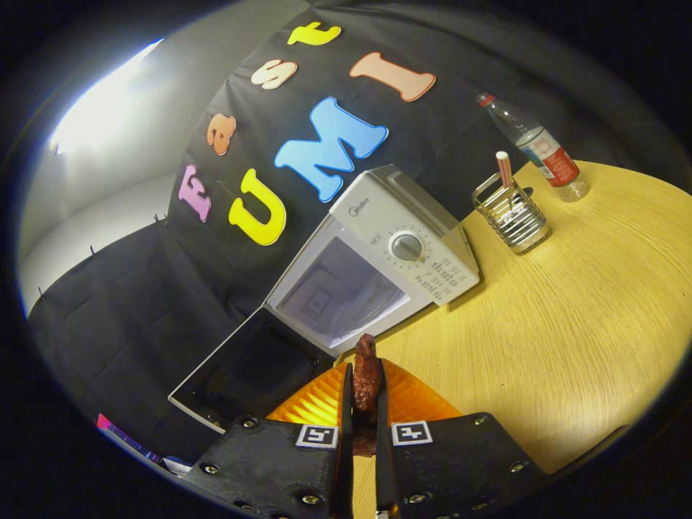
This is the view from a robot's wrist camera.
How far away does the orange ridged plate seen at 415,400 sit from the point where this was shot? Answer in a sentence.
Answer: The distance between the lens and the orange ridged plate seen at 415,400 is 8.6 cm.
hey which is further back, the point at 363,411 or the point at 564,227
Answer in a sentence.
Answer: From the camera's viewpoint, the farther of the point at 363,411 and the point at 564,227 is the point at 564,227.
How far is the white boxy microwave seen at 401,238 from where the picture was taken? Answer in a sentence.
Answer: The distance from the camera to the white boxy microwave seen at 401,238 is 30.2 cm.
